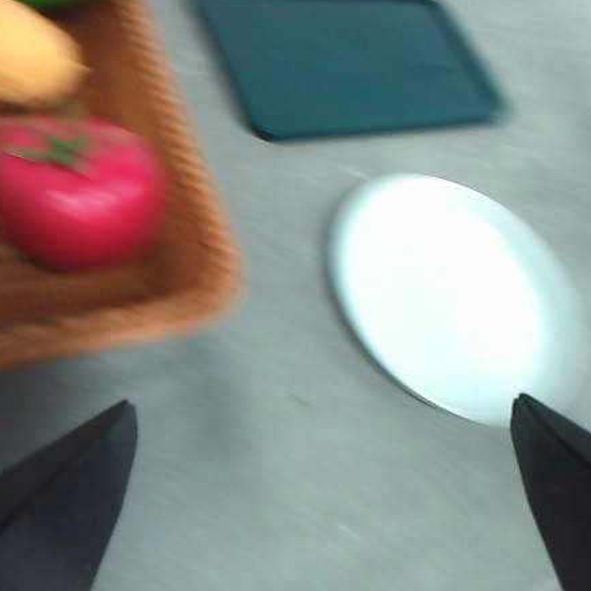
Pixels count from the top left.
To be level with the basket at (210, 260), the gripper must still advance 19 cm.
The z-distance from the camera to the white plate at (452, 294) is 44 cm.
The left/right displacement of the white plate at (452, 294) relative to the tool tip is 9 cm to the right.
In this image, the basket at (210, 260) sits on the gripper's left.
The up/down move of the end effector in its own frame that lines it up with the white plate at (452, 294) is 10 cm down.
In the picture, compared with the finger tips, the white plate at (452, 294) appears higher.
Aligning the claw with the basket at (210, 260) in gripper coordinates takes 6 cm to the left and 4 cm down.
